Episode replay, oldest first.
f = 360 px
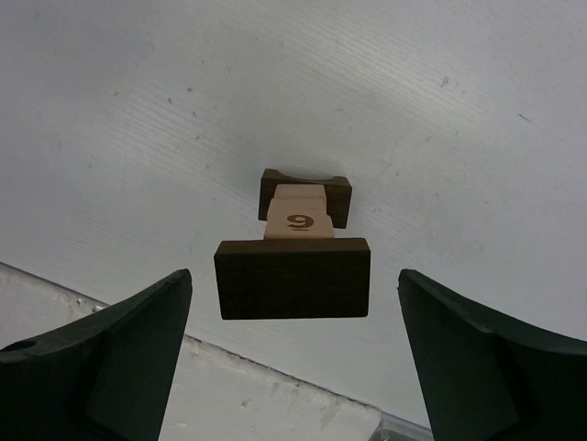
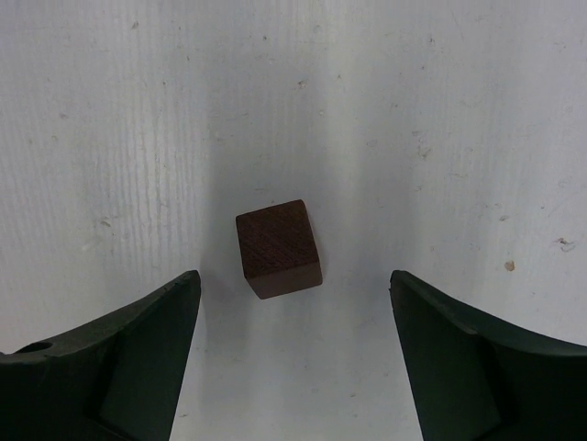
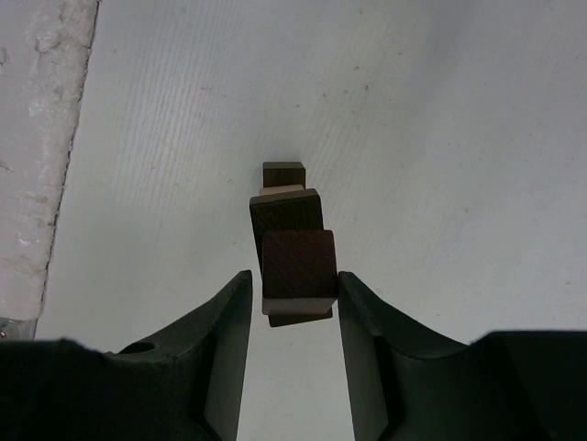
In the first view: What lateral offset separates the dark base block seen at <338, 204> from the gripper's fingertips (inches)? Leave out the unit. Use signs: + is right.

+1.0

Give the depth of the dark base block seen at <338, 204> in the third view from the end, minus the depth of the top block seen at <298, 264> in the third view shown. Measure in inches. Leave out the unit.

3.7

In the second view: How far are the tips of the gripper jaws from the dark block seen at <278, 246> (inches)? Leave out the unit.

0.6

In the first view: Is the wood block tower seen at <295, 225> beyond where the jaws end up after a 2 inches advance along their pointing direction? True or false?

false

